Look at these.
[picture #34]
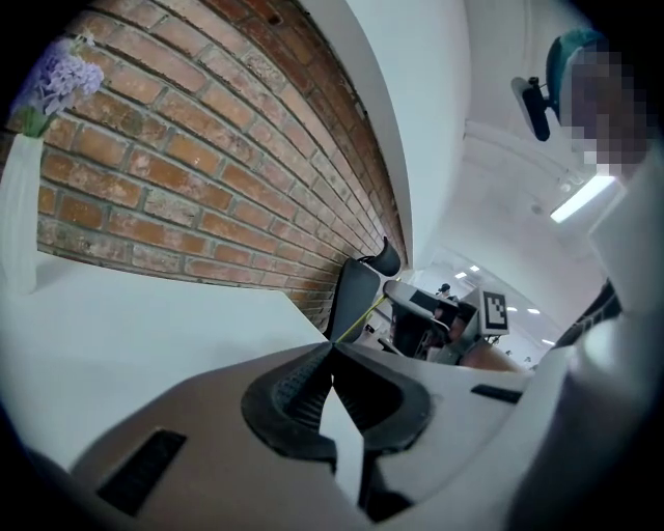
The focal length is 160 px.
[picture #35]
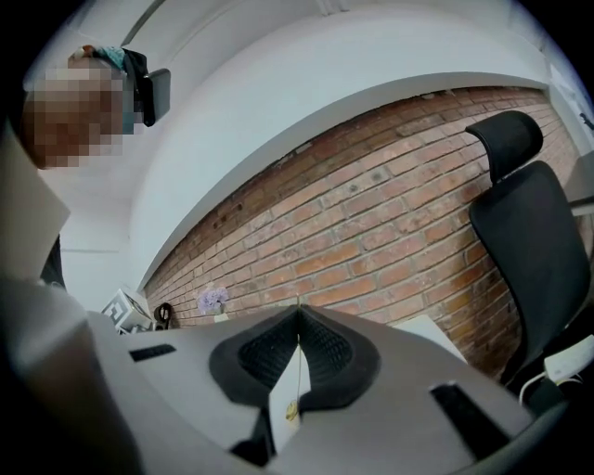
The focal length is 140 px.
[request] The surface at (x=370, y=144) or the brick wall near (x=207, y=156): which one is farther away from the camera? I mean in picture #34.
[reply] The surface at (x=370, y=144).
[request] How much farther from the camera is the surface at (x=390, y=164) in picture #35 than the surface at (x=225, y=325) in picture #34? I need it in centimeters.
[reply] 9.0 cm.
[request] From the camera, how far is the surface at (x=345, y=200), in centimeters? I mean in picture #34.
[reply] Roughly 61.5 cm.
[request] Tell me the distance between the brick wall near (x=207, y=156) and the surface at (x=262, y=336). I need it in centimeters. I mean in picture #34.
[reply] Roughly 41.6 cm.
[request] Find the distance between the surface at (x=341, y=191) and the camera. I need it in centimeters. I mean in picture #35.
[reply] Roughly 44.8 cm.
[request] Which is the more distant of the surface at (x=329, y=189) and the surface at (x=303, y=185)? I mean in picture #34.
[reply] The surface at (x=329, y=189).
